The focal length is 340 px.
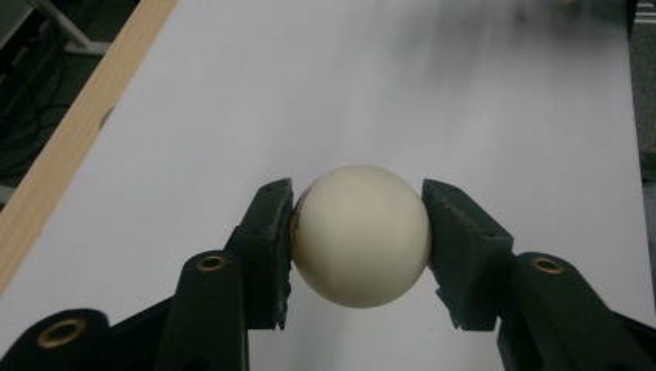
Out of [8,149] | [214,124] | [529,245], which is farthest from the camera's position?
[8,149]

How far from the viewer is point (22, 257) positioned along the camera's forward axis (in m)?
0.344

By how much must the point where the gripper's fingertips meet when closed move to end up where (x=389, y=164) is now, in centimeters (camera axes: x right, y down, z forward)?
(4.3, -2.6, 17.8)

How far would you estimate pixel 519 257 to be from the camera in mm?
70

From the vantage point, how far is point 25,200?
1.247ft

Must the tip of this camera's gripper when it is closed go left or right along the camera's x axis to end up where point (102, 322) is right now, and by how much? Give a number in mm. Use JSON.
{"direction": "left", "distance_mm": 47}

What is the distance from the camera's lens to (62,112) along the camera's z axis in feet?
4.882

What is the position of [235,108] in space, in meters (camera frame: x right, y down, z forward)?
(-0.096, -0.080, 0.351)

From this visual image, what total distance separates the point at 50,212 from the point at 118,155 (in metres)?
0.102

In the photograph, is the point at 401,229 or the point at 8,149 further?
the point at 8,149

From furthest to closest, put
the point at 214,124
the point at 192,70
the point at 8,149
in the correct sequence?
the point at 8,149 > the point at 192,70 > the point at 214,124

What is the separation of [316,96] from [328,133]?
0.047 metres

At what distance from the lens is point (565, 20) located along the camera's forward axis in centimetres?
31.8

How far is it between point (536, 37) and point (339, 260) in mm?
344

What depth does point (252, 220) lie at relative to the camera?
0.079 metres

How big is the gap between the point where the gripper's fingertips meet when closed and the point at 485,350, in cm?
17.6

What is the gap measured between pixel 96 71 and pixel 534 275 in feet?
1.808

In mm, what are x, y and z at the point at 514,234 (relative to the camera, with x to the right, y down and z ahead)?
(138, 36, 248)

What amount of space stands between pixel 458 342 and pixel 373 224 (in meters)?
0.192

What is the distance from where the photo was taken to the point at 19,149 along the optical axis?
4.723ft

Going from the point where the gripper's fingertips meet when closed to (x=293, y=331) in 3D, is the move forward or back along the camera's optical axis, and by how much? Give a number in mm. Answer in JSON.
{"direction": "forward", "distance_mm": 136}

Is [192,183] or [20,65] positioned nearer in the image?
[192,183]

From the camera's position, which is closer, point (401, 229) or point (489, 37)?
point (401, 229)

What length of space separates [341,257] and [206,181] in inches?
10.56

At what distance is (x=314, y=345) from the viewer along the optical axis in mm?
243

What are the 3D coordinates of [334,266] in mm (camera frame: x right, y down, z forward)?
(2, 20, 82)

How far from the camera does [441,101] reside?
0.307 meters
